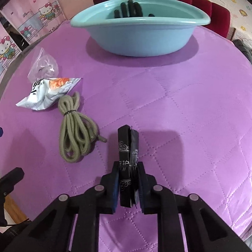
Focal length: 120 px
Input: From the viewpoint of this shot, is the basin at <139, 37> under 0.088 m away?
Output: Nope.
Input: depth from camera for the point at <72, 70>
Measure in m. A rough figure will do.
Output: 0.21
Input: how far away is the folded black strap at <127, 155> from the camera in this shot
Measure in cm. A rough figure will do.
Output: 10
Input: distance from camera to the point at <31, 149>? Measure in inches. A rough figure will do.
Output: 7
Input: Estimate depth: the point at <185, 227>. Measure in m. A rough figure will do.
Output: 0.05
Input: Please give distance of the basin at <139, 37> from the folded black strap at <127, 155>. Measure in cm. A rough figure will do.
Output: 15
